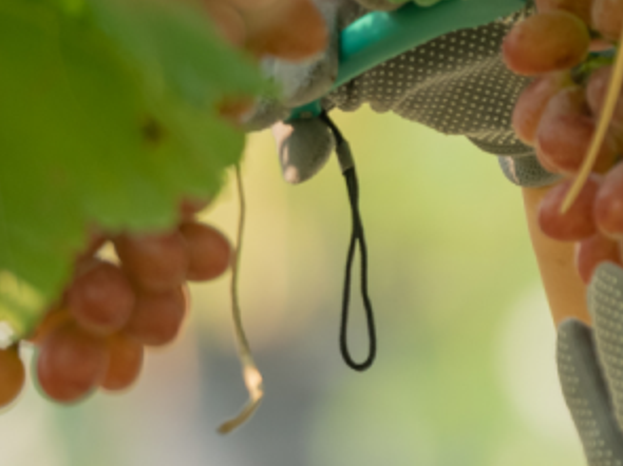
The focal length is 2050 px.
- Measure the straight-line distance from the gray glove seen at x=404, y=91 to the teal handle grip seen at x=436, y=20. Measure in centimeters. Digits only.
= 9.8
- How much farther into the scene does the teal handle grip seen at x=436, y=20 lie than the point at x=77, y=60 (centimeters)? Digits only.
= 21.0
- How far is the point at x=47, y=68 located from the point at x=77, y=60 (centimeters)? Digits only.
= 0.8
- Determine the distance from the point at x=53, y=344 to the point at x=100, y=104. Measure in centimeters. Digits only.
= 10.7
